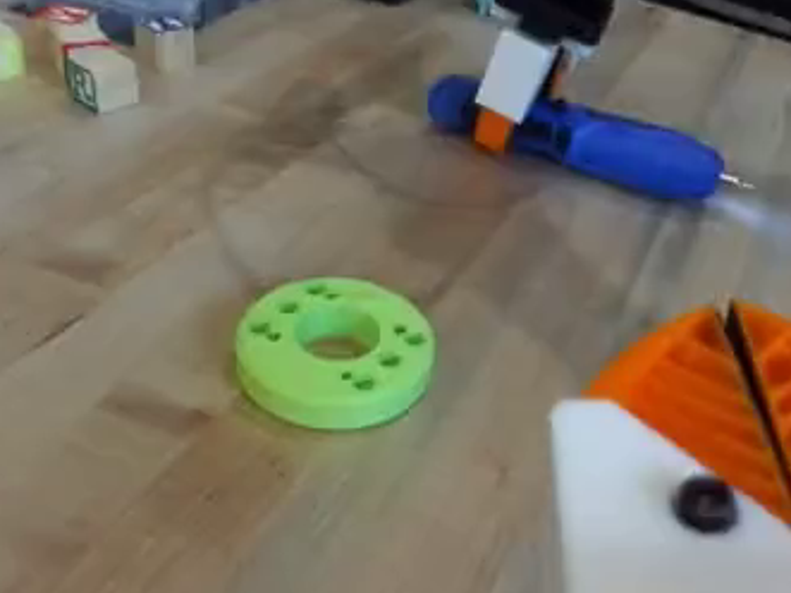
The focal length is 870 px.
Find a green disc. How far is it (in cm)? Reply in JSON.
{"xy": [335, 335], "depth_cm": 41.6}
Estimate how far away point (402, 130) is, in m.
0.609
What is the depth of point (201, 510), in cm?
33.0
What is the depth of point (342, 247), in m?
0.482
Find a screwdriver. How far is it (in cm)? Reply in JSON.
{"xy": [644, 156], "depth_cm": 57.2}
